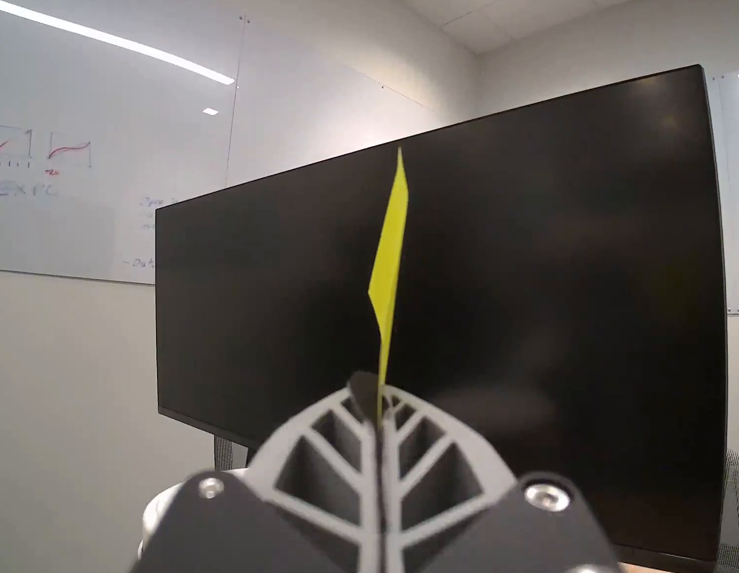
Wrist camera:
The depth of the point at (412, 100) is 288.0cm.
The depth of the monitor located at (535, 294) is 37.9cm.
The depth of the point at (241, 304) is 65.0cm.
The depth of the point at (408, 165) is 46.1cm.
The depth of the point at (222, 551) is 6.7cm.
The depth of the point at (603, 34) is 268.6cm.
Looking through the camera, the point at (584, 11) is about 272.5cm away.
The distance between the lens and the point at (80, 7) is 153.9cm.
